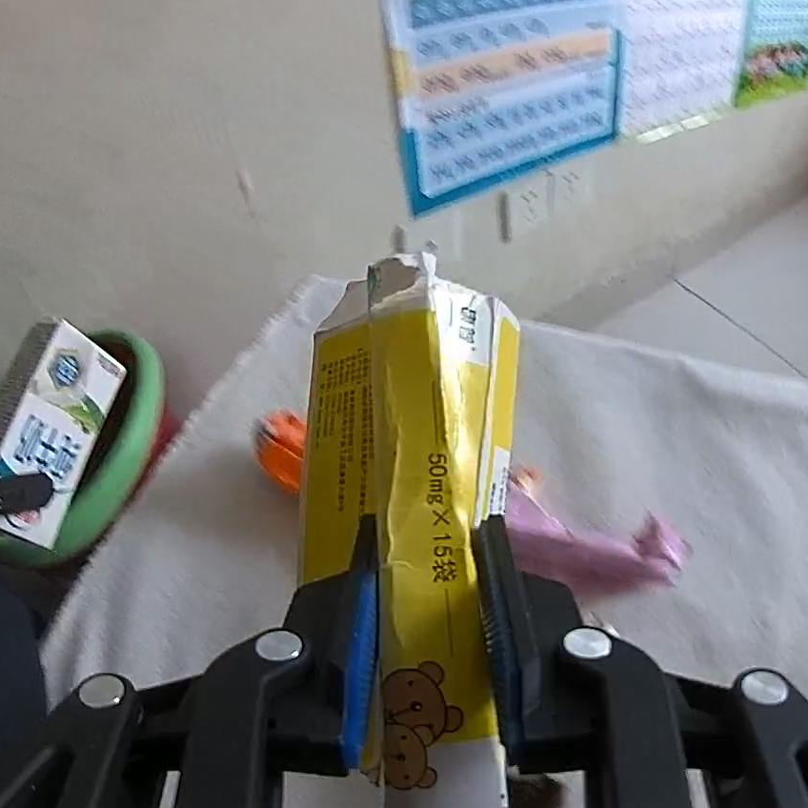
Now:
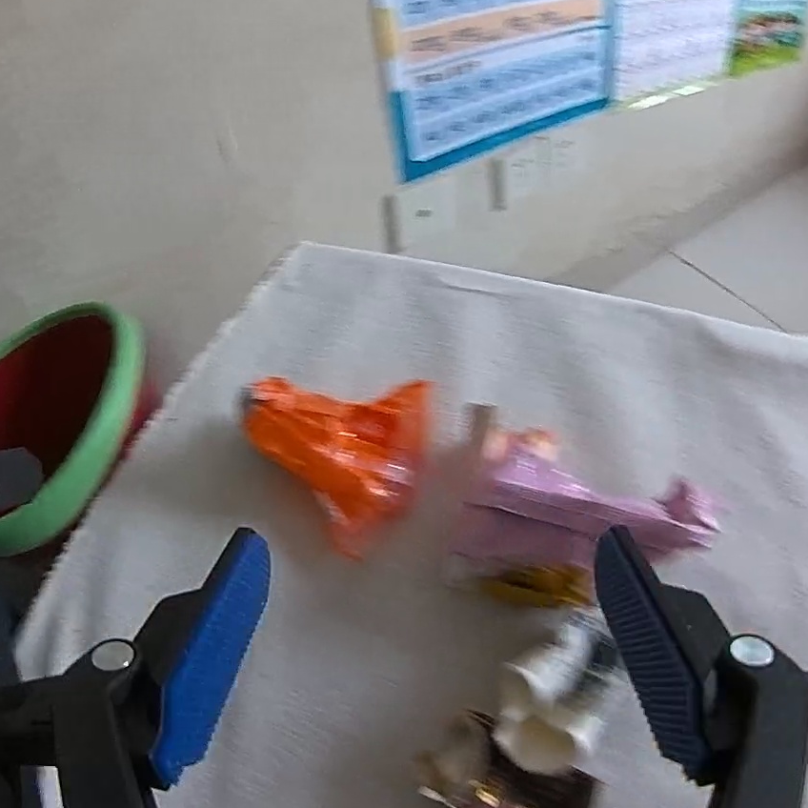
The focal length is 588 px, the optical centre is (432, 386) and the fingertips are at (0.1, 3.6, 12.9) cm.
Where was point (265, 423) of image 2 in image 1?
[278, 455]
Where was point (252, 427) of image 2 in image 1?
[266, 458]
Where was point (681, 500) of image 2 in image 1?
[653, 536]
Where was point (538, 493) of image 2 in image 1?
[520, 528]
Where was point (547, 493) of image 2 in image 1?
[528, 528]
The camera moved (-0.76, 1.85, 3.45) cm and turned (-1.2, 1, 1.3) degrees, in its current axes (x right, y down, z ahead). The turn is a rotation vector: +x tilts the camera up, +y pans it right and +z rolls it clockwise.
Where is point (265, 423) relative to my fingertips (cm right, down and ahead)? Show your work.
In image 1: (278, 455)
Lens distortion: too large to triangulate
Depth by eye ≈ 33.3 cm
Right of the camera ≈ -9.8 cm
Down from the camera ≈ 2.2 cm
Offset = (right, down, depth) − fingertips = (-9.8, 2.2, 33.3) − (0.1, 3.6, 12.9) = (-9.9, -1.4, 20.4) cm
Between the fingers? no
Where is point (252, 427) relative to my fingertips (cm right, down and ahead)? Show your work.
In image 1: (266, 458)
Lens distortion: too large to triangulate
Depth by eye ≈ 33.3 cm
Right of the camera ≈ -10.5 cm
Down from the camera ≈ 2.4 cm
Offset = (right, down, depth) − fingertips = (-10.5, 2.4, 33.3) − (0.1, 3.6, 12.9) = (-10.6, -1.2, 20.4) cm
Between the fingers? no
